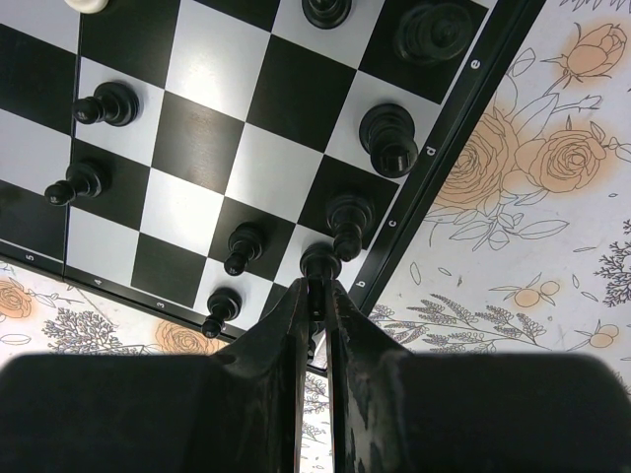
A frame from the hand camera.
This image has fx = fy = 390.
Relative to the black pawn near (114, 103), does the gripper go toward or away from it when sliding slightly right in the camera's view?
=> Away from.
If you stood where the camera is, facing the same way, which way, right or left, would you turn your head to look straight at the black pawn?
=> Left.
